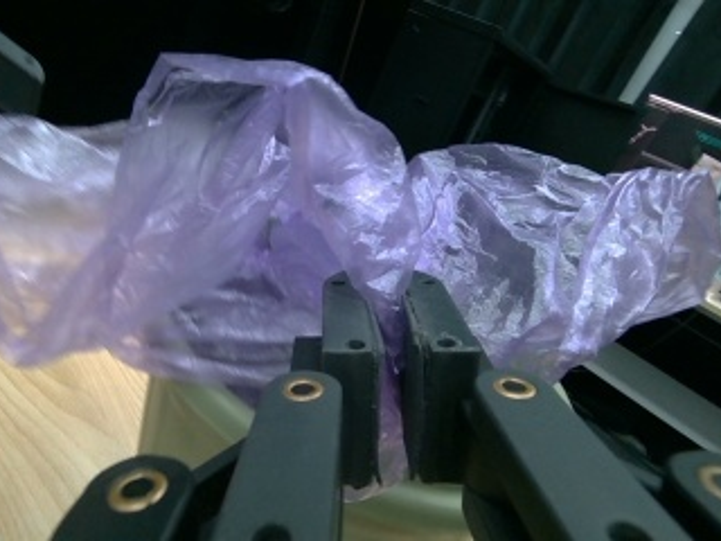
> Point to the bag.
(x=312, y=226)
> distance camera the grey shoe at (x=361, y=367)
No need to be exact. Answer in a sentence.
I'd need a view that shows the grey shoe, and this one doesn't.
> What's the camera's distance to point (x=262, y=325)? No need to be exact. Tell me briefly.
115 mm from the camera.
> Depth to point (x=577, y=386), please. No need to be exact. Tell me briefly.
Estimated at 2093 mm.
